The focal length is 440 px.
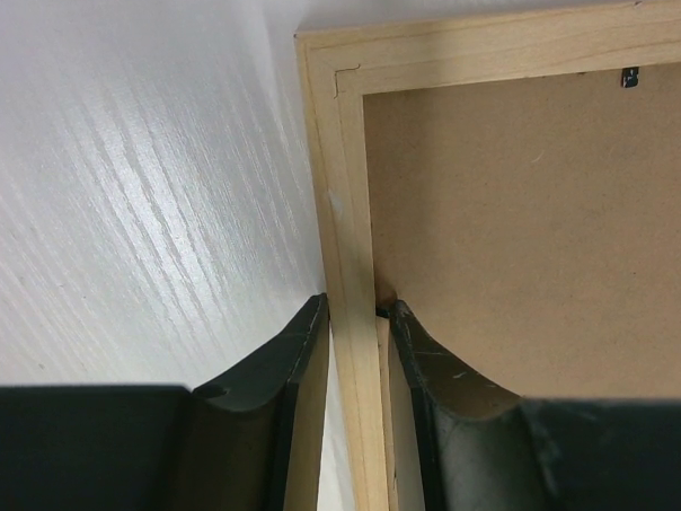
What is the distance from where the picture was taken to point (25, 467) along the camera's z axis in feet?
0.10

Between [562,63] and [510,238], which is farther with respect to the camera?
[510,238]

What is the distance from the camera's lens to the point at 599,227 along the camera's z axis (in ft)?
0.47

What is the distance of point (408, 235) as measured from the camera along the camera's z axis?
0.469 feet

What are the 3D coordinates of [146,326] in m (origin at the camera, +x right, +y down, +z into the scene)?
(-0.071, 0.026, 0.161)

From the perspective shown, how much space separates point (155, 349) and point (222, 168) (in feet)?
0.25

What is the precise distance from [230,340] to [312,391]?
3.44 inches

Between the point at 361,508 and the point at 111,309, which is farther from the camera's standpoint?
the point at 361,508

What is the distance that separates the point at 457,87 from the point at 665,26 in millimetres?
56

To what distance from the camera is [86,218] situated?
13.9 cm

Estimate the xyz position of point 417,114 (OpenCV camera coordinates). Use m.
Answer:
(0.021, -0.040, 0.123)

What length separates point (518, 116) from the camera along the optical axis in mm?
124

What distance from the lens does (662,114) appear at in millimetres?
127

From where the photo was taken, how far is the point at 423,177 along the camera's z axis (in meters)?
0.13

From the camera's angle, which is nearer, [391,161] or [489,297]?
[391,161]

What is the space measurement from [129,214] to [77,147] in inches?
0.93

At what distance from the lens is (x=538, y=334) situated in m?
0.17
